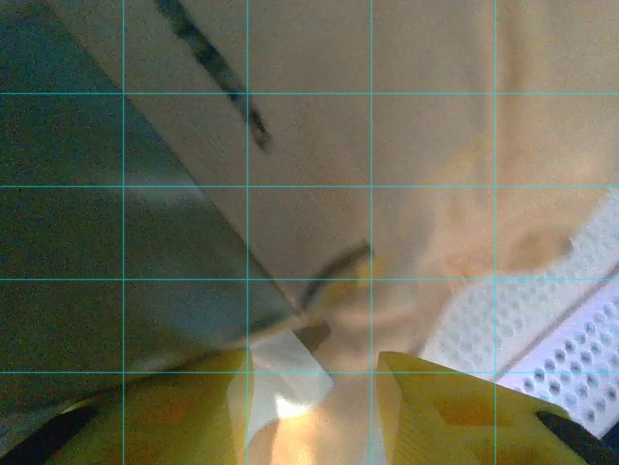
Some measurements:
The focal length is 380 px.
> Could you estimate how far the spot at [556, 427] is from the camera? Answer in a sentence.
It's 5.8 centimetres away.
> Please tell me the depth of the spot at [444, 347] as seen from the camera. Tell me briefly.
23.7 centimetres from the camera.
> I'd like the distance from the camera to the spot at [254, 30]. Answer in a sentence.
It's about 7.0 centimetres away.
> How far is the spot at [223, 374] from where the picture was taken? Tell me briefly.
7.7 centimetres.
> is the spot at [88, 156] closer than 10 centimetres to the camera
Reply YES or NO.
YES
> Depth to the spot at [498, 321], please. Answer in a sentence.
It's 27.1 centimetres away.
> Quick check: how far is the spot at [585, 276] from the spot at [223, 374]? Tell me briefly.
roughly 38.7 centimetres
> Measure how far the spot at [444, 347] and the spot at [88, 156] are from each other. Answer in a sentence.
The distance is about 23.0 centimetres.
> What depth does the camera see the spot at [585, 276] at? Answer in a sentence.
I'd estimate 34.8 centimetres.
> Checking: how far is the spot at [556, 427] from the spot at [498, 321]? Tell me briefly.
~23.7 centimetres
